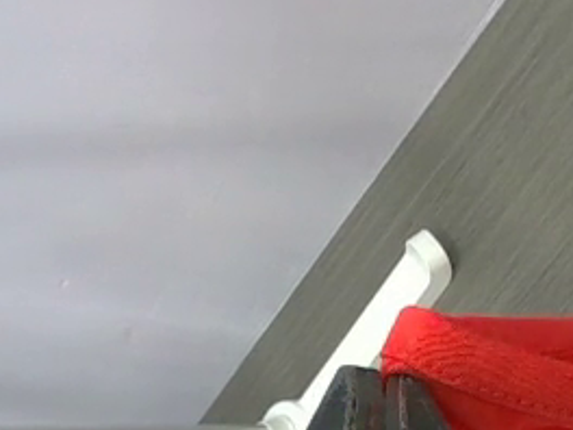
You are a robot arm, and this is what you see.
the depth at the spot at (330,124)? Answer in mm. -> 561 mm
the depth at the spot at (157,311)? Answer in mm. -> 618 mm
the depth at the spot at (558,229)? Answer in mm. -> 475 mm
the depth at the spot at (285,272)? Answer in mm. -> 641 mm
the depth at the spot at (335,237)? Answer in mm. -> 631 mm
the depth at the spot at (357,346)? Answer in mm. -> 562 mm
